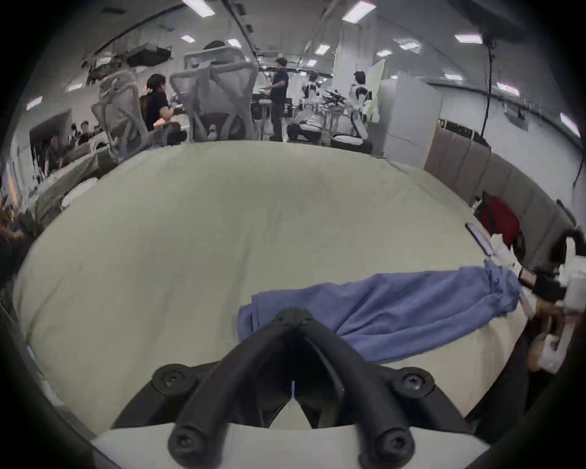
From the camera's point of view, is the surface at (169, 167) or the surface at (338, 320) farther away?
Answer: That's the surface at (169, 167).
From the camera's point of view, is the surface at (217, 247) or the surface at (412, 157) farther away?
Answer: That's the surface at (412, 157).
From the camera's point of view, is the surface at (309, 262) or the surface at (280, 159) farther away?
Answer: That's the surface at (280, 159).
